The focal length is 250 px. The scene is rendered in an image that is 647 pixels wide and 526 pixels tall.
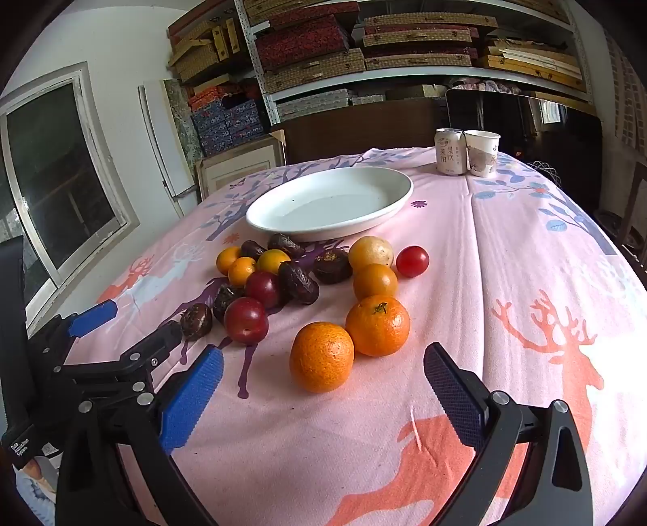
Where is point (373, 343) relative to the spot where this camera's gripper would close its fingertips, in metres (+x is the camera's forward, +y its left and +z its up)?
(0.026, -0.030, -0.007)

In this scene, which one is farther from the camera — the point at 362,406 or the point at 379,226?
the point at 379,226

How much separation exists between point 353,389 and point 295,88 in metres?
1.376

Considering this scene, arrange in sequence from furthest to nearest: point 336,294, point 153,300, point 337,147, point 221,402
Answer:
1. point 337,147
2. point 153,300
3. point 336,294
4. point 221,402

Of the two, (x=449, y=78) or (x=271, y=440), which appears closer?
(x=271, y=440)

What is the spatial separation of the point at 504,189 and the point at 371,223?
10.21 inches

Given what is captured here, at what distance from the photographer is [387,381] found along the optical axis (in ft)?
0.496

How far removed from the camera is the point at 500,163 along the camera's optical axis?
0.402 metres

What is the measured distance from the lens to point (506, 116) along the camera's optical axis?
0.723 metres

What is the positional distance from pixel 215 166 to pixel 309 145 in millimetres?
612

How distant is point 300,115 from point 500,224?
4.140 ft

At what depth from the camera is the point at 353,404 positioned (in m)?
0.144

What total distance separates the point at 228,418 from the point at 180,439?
10.6cm

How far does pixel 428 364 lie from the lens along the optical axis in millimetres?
105

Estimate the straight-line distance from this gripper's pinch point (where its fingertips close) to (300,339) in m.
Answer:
0.026

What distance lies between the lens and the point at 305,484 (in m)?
0.105

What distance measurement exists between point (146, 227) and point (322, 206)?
1.282m

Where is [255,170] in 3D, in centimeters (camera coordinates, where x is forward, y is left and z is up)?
(128.4, 39.5, 59.4)

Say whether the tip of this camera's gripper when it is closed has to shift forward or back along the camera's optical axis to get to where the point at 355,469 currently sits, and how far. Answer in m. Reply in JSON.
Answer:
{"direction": "back", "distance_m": 0.021}

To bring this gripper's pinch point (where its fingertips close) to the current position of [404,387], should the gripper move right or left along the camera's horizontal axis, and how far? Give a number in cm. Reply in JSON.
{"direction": "right", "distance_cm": 5.0}

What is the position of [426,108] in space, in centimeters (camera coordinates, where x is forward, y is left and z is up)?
(91.3, -48.1, 79.5)

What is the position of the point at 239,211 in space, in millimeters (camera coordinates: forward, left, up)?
(492, 179, 135)

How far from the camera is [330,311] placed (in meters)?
0.218

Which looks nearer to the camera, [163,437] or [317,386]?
[163,437]

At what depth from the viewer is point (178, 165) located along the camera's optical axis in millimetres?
1291

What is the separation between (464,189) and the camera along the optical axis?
1.139 ft

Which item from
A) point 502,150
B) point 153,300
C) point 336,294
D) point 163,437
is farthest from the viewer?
point 502,150
